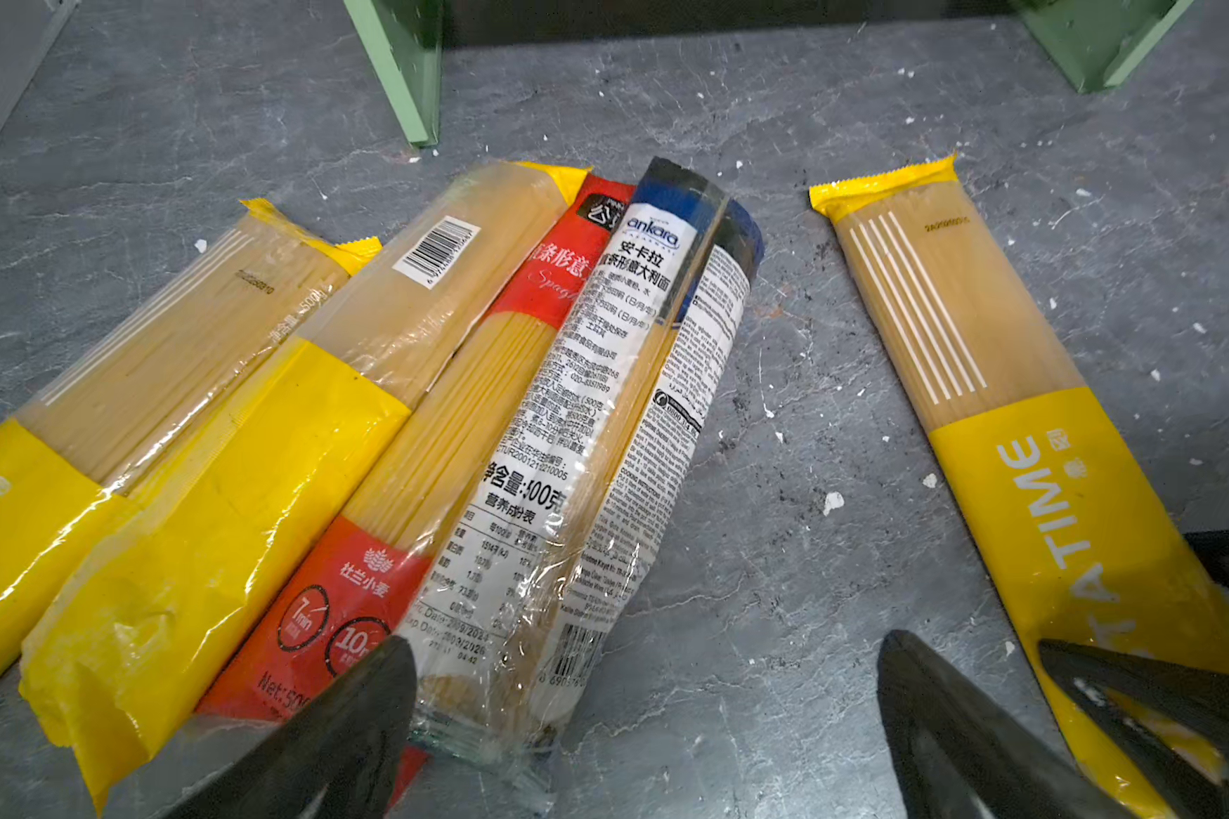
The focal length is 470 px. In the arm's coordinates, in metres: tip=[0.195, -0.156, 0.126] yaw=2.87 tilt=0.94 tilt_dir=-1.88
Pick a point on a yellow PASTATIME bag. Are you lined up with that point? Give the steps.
Yellow PASTATIME bag: at (1090, 560)
Going straight down, the gripper lands at: (628, 666)
Error right in the image ≈ 0.192 m
Error up in the image ≈ 0.035 m
Image right, in the arm's axes = (cos(yaw), sin(yaw)) = (cos(2.87), sin(2.87)) = (-0.963, 0.268)
Image up, in the arm's axes = (-sin(yaw), cos(yaw)) = (-0.268, -0.963)
Move = error right × image right + error up × image up = 0.192 × (-0.963, 0.268) + 0.035 × (-0.268, -0.963) = (-0.194, 0.018) m
Goal = tip + move = (0.195, -0.156) + (-0.194, 0.018) = (0.001, -0.138) m
Length of the move = √((-0.194)² + 0.018²) = 0.195 m
Lined up (within 0.02 m)? 0.195 ≥ 0.02, so no
